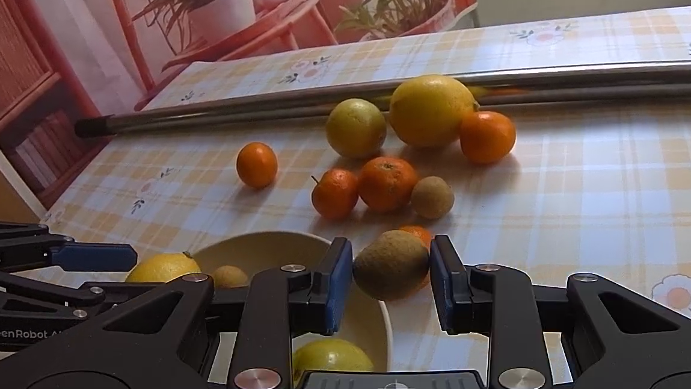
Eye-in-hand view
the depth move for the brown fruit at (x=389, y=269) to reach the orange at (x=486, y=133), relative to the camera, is farther
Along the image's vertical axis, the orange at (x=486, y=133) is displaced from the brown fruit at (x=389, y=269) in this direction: up.
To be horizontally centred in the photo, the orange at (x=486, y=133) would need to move left.
